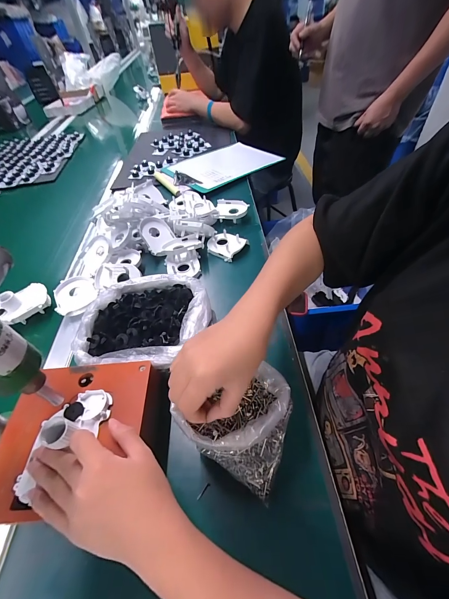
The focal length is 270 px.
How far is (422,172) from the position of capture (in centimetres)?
23.0

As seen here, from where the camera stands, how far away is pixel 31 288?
49.2 centimetres

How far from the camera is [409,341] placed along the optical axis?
0.710 feet

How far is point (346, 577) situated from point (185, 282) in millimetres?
392

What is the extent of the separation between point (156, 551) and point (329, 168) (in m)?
1.027

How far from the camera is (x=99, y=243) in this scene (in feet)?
1.770

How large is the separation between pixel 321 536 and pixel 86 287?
0.504m

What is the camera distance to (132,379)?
31.2cm

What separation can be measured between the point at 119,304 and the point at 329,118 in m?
0.837

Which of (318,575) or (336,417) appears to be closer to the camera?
(318,575)

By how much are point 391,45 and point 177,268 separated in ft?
2.317

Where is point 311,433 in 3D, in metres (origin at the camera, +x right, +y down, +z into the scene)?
(0.104, 0.162, 0.315)

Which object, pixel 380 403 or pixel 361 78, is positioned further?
pixel 361 78

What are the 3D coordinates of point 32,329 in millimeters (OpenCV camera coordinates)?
(-357, 57, 497)

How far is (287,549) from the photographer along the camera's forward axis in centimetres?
24.4

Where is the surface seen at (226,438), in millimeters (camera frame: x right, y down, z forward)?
(2, 131, 245)

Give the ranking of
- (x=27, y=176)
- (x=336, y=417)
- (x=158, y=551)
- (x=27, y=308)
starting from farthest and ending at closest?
(x=27, y=176) > (x=27, y=308) > (x=336, y=417) > (x=158, y=551)

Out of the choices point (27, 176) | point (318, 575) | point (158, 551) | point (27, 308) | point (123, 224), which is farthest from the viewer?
point (27, 176)

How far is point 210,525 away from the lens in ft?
0.864

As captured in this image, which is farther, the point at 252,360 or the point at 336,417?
the point at 336,417

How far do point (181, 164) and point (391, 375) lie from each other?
829mm

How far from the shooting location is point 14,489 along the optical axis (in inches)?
9.58

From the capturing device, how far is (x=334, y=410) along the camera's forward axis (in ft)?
1.106
